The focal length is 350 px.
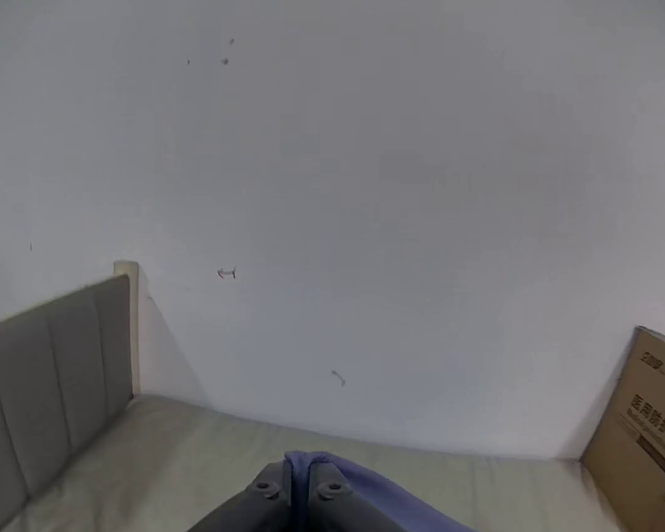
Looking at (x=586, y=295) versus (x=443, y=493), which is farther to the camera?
(x=586, y=295)

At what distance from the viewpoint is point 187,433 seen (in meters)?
0.771

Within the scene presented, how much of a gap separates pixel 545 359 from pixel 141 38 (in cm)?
146.1

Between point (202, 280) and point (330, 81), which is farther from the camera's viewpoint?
point (202, 280)

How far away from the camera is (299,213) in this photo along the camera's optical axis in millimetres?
841

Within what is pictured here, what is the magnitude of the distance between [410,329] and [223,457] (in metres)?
0.562

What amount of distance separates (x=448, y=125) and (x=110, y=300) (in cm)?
92.2

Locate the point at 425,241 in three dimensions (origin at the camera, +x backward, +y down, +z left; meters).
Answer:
(-0.840, -0.063, -0.226)

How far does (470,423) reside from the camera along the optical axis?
2.975ft

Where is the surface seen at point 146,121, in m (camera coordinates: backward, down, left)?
(-0.812, -0.404, 0.485)

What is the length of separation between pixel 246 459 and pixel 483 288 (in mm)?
725

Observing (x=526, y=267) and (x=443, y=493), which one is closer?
(x=443, y=493)

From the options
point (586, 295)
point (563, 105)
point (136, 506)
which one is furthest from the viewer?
point (586, 295)

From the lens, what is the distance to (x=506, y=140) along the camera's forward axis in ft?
2.596

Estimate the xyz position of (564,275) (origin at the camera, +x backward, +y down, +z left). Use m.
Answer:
(-0.835, 0.006, -0.635)

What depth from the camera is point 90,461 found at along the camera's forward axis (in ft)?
1.867

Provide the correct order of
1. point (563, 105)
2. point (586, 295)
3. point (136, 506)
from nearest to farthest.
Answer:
point (136, 506), point (563, 105), point (586, 295)

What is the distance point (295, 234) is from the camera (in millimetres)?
849

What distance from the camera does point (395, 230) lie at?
2.749 ft

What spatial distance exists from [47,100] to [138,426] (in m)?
1.054

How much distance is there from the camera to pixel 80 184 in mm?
842

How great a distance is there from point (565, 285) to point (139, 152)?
3.959ft

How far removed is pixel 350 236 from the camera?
845mm
